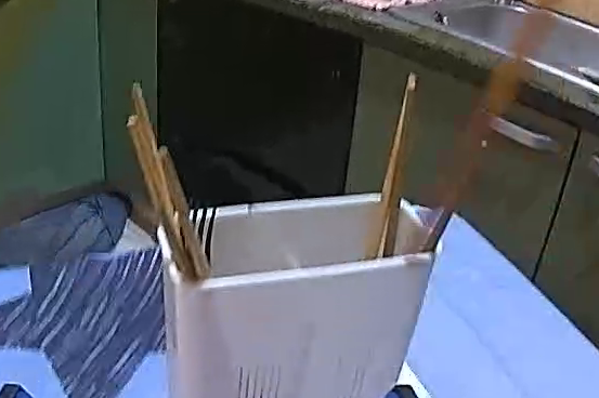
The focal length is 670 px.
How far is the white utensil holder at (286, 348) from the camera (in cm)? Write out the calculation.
Actual span: about 14.1 cm
Opposite edges: (166, 345), (416, 322)
Span in pixels = sqrt((416 - 166)^2 + (345 - 322)^2) = 251 px
Distance from the camera = focal length * actual span / span in pixels = 670 * 14.1 / 251 = 37.6 cm
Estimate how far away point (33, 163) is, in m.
1.859
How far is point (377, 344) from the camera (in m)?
0.367
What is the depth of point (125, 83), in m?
1.760
